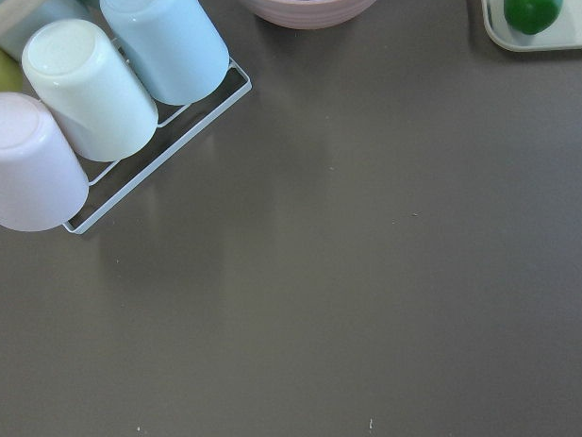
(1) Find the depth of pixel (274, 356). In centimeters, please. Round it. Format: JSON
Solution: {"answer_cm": 40}
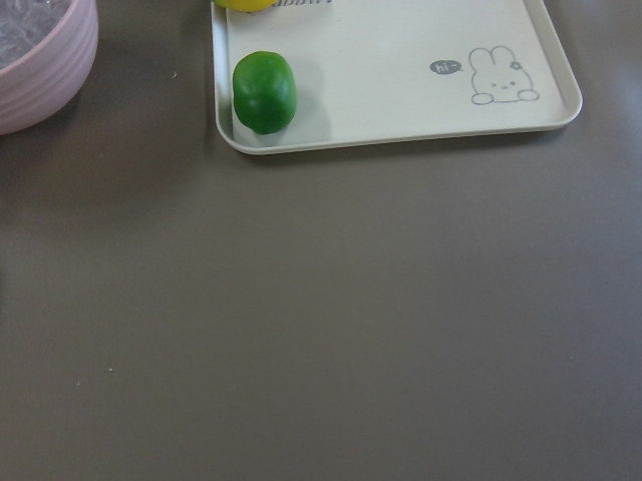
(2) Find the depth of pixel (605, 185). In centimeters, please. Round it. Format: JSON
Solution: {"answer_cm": 37}
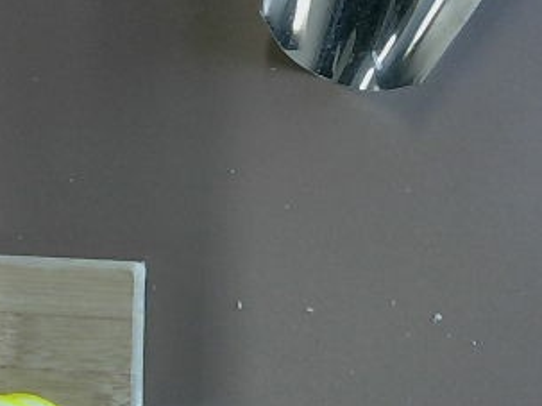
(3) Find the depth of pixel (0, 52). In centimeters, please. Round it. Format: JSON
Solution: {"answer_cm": 34}
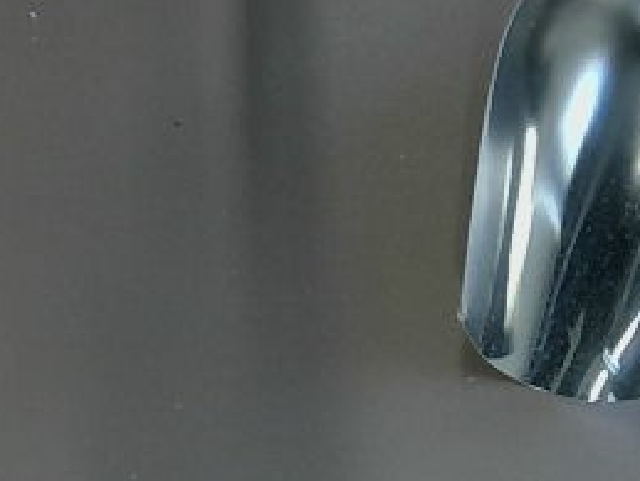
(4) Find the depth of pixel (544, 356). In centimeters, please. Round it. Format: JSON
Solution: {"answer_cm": 36}
